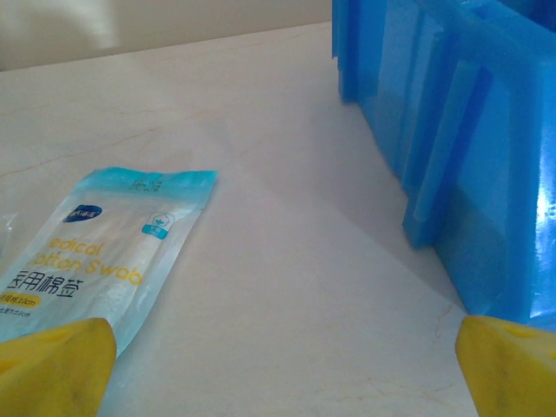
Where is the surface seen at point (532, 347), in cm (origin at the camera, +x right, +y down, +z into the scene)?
(5.3, 2.9, 7.1)

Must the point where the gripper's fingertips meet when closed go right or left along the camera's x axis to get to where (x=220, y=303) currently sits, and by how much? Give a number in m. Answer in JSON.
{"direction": "left", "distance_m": 0.030}

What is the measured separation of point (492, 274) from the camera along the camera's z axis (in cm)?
12.1

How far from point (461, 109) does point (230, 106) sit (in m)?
0.20

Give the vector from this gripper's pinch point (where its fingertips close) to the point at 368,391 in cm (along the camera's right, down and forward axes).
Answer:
(3.4, 3.8, 4.1)

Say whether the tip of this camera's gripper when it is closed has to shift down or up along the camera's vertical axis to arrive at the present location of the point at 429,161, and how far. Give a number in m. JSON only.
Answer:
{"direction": "up", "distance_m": 0.052}

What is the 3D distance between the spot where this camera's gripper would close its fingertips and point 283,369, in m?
0.06

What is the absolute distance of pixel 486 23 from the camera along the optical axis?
91 millimetres

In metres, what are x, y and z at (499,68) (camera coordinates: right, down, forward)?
(0.057, -0.036, 0.087)

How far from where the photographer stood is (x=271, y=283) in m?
0.17

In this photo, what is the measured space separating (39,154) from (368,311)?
0.27 meters

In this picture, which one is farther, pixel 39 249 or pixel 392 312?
pixel 39 249

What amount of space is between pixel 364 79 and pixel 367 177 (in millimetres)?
69

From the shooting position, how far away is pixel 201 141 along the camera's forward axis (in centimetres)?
25.2

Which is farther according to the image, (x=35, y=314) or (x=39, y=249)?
(x=39, y=249)

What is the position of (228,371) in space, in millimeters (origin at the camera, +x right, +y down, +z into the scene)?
(-21, 70, 146)

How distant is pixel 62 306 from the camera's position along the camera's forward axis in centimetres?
15.8

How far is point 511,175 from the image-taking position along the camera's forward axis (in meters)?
0.09

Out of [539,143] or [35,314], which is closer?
[539,143]

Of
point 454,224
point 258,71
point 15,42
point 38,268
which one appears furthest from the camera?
point 15,42

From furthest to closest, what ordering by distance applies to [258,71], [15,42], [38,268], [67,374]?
[15,42] > [258,71] > [38,268] > [67,374]

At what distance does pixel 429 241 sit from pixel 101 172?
0.21 metres

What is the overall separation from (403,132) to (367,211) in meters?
0.05

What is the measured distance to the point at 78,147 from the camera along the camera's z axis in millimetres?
264

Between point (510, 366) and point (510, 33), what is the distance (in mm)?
79

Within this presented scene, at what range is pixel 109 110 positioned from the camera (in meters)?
0.29

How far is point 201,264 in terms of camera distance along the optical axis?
0.597ft
